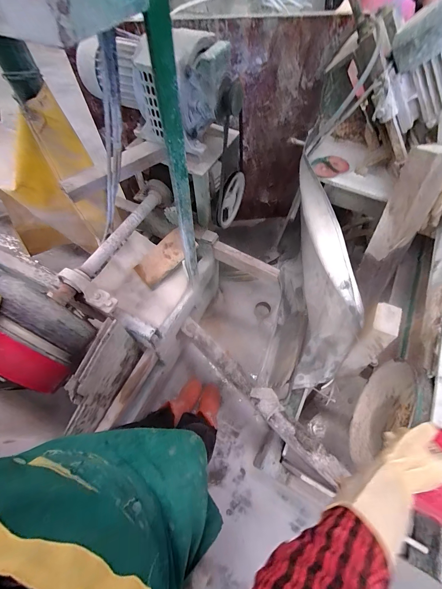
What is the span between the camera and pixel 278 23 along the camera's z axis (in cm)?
82.6

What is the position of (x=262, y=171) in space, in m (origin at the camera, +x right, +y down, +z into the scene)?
(0.219, -0.656, 1.389)

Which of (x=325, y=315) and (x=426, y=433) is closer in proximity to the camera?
(x=426, y=433)

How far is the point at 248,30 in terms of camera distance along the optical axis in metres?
0.832

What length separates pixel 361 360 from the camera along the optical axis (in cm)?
64.0

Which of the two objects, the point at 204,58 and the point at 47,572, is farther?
the point at 204,58

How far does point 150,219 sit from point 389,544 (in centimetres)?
107.9

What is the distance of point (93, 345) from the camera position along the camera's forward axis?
0.679m

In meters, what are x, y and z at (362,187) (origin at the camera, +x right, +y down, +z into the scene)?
(0.459, -0.346, 0.845)

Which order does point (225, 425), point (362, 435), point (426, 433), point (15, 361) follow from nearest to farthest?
1. point (426, 433)
2. point (15, 361)
3. point (362, 435)
4. point (225, 425)

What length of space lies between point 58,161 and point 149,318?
540mm

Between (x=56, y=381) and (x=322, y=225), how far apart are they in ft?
2.816

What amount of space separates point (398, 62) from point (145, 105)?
0.655m

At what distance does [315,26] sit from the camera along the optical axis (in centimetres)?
85.4

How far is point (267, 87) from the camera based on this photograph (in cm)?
101.1

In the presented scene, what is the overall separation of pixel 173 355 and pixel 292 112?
1140 millimetres

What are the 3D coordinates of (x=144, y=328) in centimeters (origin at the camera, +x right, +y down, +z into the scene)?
(-24.2, 10.7, 82.4)

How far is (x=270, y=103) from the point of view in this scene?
1.067 meters

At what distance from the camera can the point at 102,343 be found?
689mm

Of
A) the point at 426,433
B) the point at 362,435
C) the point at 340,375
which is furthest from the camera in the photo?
the point at 340,375

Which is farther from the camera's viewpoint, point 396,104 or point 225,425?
point 225,425

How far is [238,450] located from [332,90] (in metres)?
1.361

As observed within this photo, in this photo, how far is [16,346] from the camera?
21.63 inches
